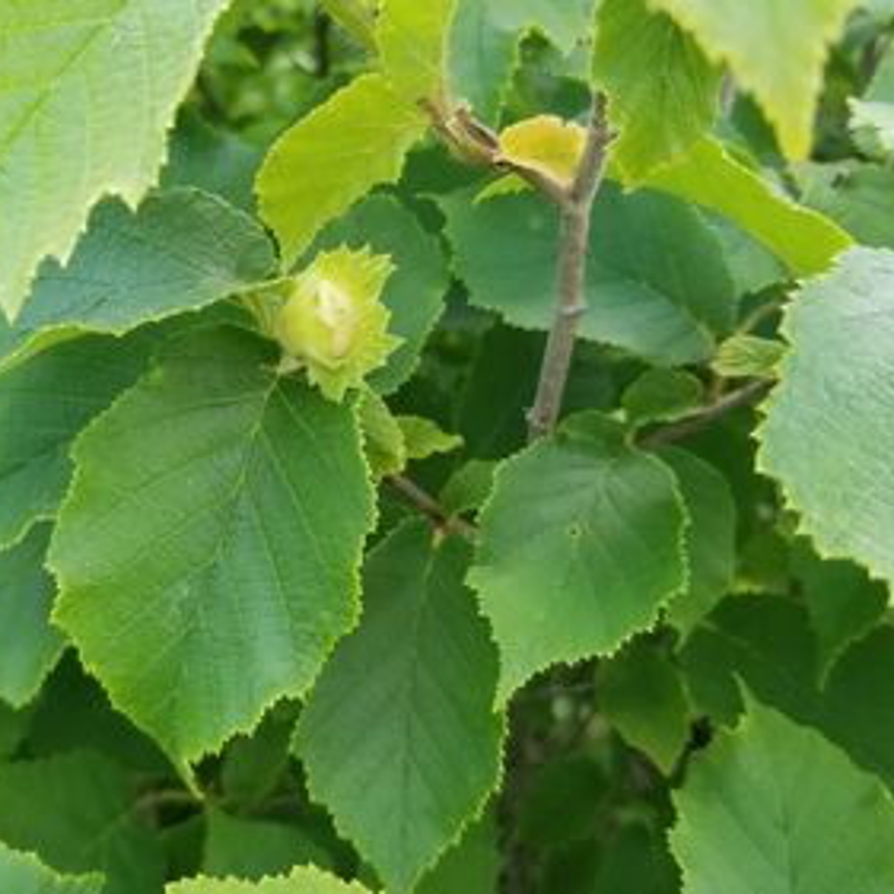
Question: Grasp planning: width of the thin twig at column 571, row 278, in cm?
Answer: 0.6 cm

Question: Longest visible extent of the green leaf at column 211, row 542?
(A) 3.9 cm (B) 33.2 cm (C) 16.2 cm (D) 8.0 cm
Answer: D

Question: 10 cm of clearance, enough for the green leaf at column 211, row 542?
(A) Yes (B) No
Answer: A

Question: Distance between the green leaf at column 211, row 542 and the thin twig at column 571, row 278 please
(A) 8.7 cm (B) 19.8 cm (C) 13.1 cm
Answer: A

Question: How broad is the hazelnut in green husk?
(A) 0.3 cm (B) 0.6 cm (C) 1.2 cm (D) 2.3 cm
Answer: D

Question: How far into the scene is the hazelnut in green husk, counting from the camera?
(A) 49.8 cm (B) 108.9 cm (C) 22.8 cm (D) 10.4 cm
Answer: A

